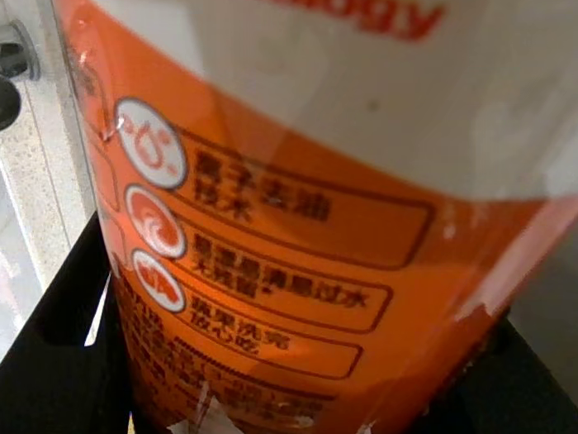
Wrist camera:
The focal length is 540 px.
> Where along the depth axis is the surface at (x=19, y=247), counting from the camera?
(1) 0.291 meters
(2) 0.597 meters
2
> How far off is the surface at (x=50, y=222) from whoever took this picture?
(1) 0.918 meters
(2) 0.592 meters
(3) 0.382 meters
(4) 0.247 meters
2
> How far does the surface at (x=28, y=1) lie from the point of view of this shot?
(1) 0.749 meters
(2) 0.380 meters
2
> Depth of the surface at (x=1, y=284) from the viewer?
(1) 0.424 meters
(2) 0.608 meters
2
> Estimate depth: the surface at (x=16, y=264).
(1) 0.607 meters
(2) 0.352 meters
1
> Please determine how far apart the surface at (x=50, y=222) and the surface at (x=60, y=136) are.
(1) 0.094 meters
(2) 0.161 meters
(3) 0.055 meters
2
